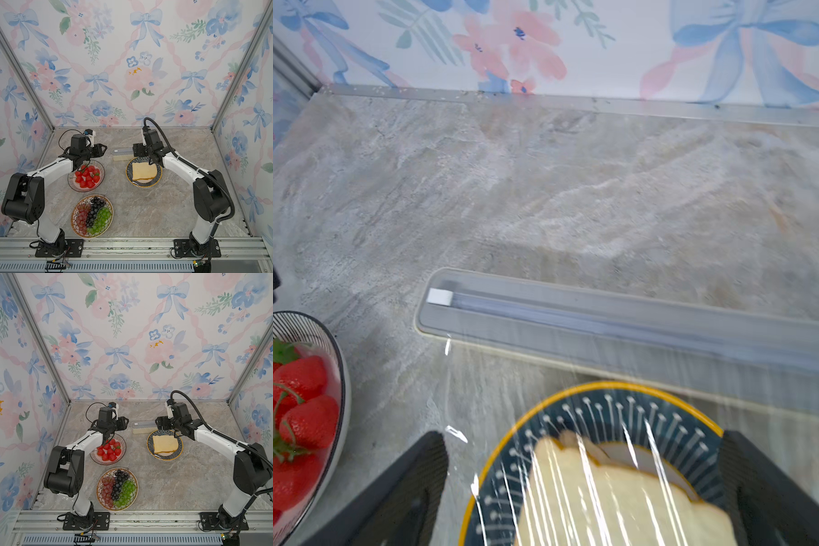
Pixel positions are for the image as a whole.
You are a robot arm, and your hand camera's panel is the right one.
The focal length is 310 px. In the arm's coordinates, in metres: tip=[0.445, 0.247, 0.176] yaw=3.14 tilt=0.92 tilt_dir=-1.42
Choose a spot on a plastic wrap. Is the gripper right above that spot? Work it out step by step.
Plastic wrap: pixel (595, 476)
Going straight down, the gripper lands at: (627, 436)
Error right in the image ≈ -0.019 m
Error up in the image ≈ -0.022 m
Image right, in the arm's axes = (cos(yaw), sin(yaw)) = (cos(3.14), sin(3.14)) = (-1.000, 0.002)
Image up, in the arm's axes = (-sin(yaw), cos(yaw)) = (-0.002, -1.000)
Move = error right · image right + error up · image up = -0.019 · (-1.000, 0.002) + (-0.022) · (-0.002, -1.000) = (0.019, 0.022) m
Target = tip + move = (0.445, 0.247) + (0.019, 0.022) = (0.464, 0.269) m
Distance to move = √(0.019² + 0.022²) = 0.029 m
Lined up (within 0.02 m)? 0.029 ≥ 0.02, so no
